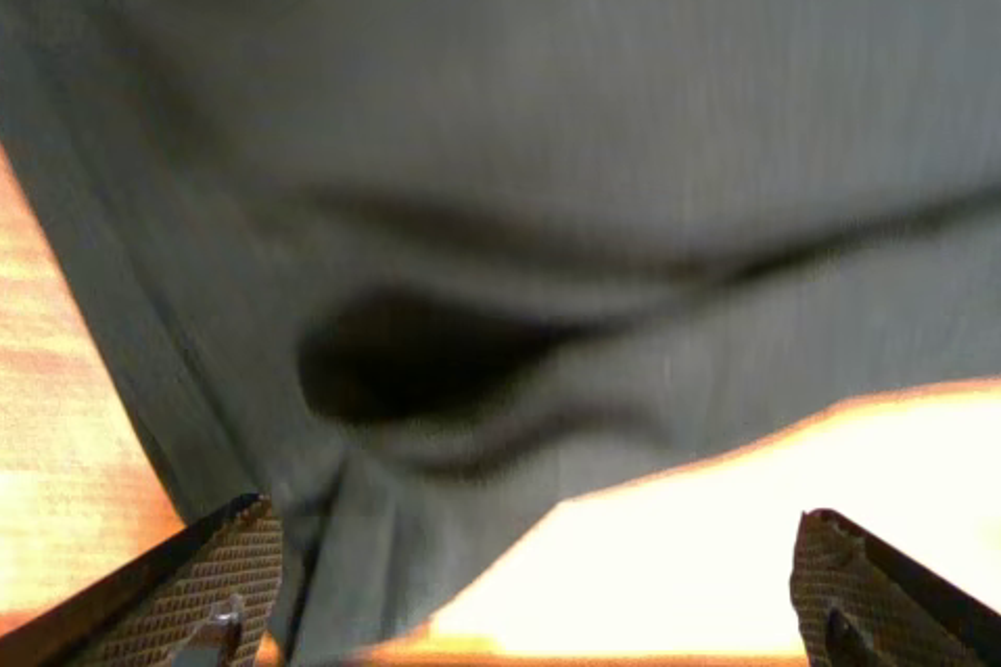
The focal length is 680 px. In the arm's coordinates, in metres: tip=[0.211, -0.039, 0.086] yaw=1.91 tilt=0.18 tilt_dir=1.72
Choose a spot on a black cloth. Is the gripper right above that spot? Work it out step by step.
Black cloth: pixel (527, 195)
Where the gripper would land: (474, 249)
Gap right in the picture ≈ 0.014 m
Gap up in the picture ≈ 0.014 m
Picture right, in the arm's axes = (cos(yaw), sin(yaw)) = (cos(1.91), sin(1.91)) = (-0.333, 0.943)
Picture up, in the arm's axes = (-sin(yaw), cos(yaw)) = (-0.943, -0.333)
Move = gap right * picture right + gap up * picture up = 0.014 * (-0.333, 0.943) + 0.014 * (-0.943, -0.333) = (-0.018, 0.009) m
New position = tip + move = (0.211, -0.039) + (-0.018, 0.009) = (0.193, -0.030) m
Length of the move = sqrt((-0.018)^2 + 0.009^2) = 0.02012 m
Lined up (within 0.02 m)? 0.02012 >= 0.02, so no
